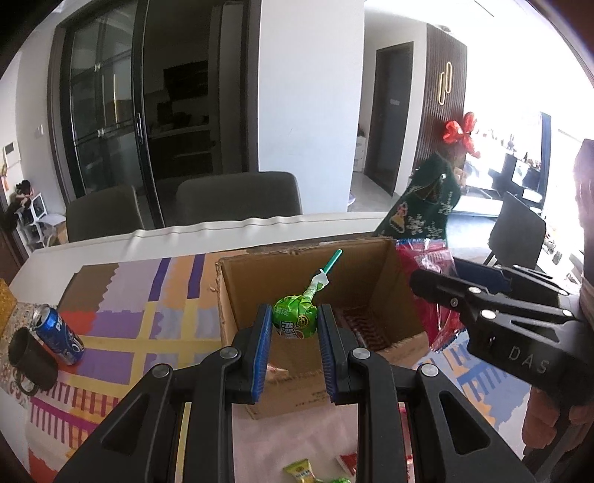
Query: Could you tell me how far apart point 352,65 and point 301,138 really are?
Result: 1.9 feet.
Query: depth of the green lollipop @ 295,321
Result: 0.4 feet.
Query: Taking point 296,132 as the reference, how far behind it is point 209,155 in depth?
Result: 5.4 feet.
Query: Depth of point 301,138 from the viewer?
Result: 4.0 feet.
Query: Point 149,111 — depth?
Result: 8.0 feet.
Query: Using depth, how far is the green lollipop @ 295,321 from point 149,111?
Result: 12.6 feet.
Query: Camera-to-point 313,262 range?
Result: 0.9 feet.
